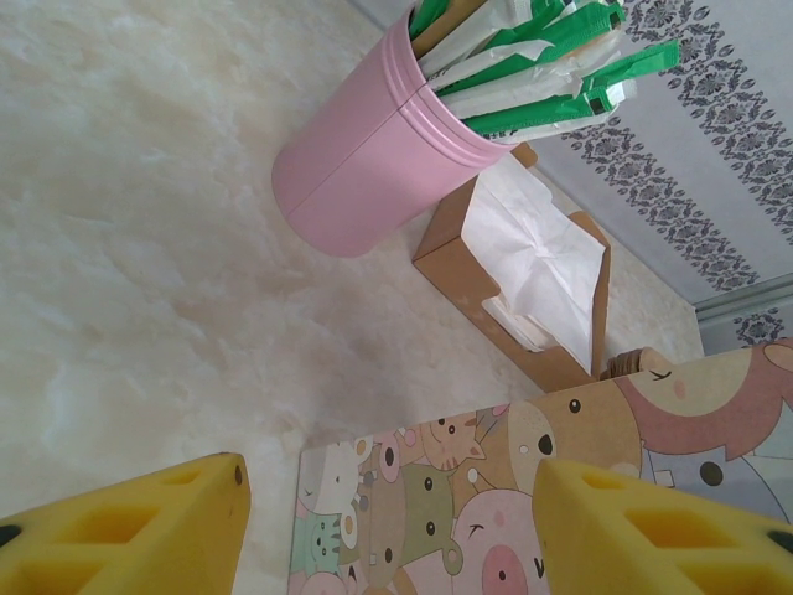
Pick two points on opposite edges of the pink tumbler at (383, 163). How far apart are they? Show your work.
True span: about 9.3 cm
Edges: (332, 98), (421, 211)
Apparent span = sqrt((421 - 332)^2 + (211 - 98)^2) = 144 px
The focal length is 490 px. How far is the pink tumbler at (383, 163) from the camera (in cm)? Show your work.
Depth = focal length * true span / apparent span = 490 * 9.3 / 144 = 31.6 cm
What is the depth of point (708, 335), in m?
0.917
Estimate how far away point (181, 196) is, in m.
0.317
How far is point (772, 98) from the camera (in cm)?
58.1
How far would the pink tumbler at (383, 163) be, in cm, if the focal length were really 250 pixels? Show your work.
Depth = focal length * true span / apparent span = 250 * 9.3 / 144 = 16.1 cm
